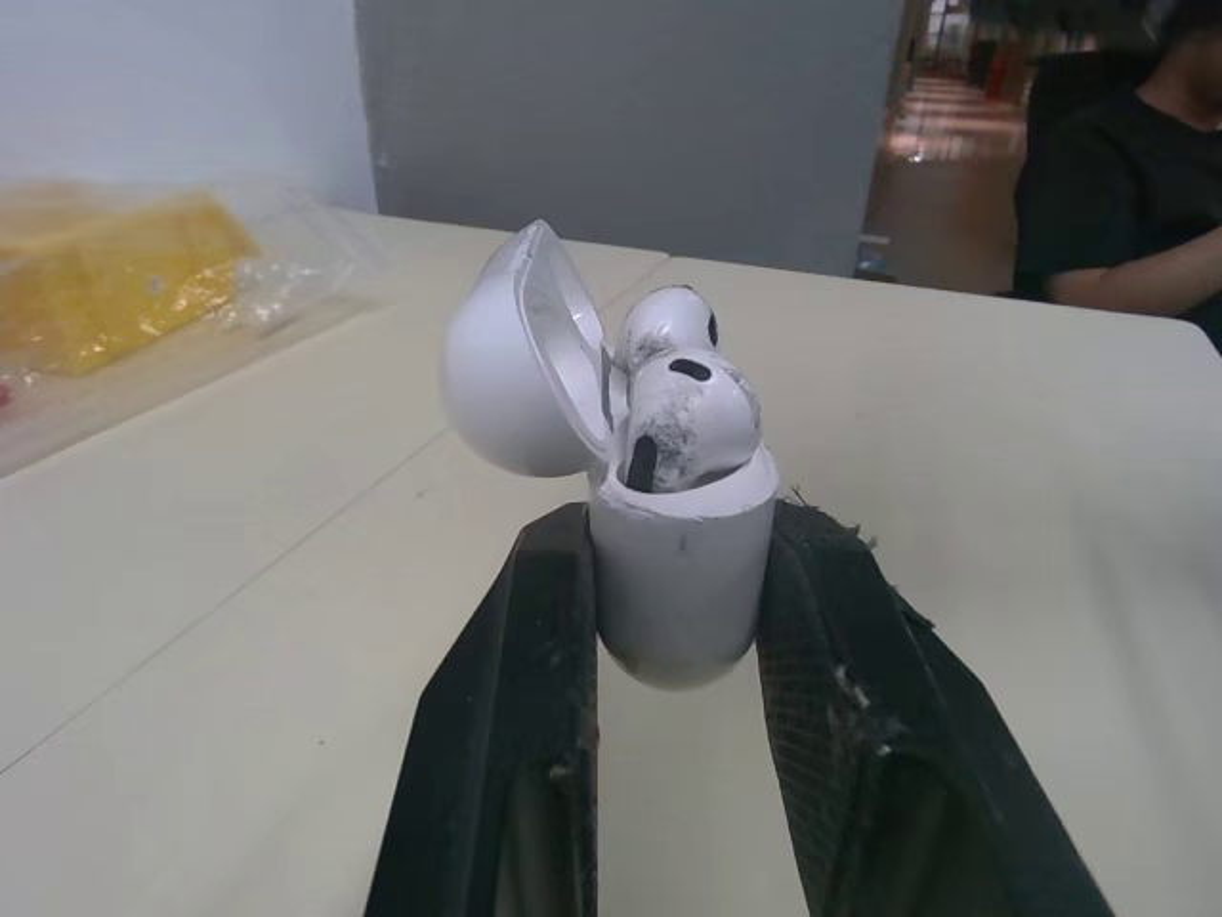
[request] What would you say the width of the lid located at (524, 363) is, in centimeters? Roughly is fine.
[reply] 2 cm.
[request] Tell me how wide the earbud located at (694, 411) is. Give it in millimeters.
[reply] 13 mm.
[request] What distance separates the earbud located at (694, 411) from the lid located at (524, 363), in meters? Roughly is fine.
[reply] 0.02 m.
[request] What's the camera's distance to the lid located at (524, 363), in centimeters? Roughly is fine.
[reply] 7 cm.
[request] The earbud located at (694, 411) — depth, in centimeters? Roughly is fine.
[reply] 7 cm.
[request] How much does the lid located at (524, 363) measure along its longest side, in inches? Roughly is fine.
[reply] 1 in.
